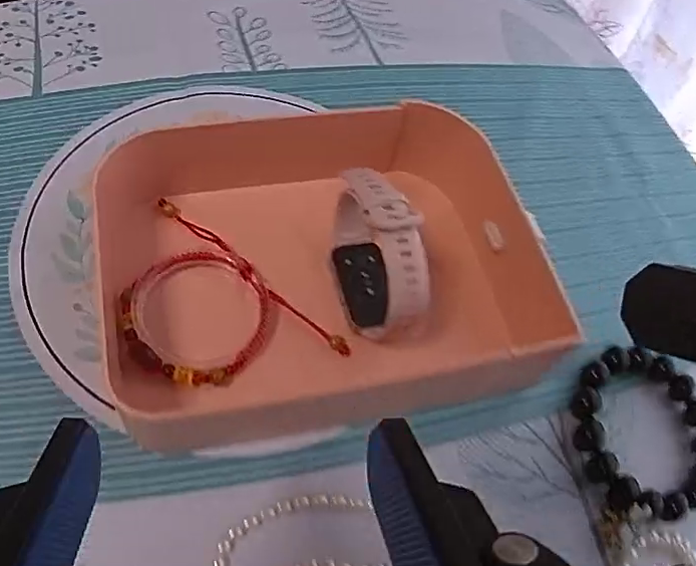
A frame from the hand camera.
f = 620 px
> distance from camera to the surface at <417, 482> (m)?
About 0.099 m
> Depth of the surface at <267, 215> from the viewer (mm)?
About 289 mm
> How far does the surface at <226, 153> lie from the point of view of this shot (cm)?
About 27.2 cm
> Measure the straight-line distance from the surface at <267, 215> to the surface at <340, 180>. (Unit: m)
About 0.045 m
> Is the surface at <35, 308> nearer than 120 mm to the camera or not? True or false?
False
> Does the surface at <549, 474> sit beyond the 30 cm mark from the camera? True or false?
False
